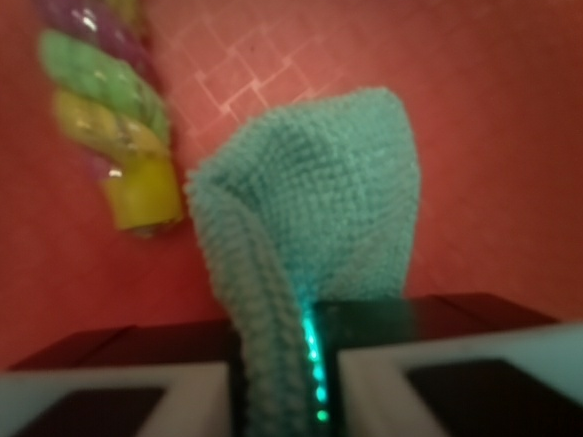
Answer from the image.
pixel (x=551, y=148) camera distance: 8.3cm
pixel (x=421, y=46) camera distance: 7.6cm
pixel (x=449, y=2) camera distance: 7.5cm
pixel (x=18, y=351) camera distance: 7.2cm
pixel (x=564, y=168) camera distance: 8.5cm
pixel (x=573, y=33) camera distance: 8.1cm
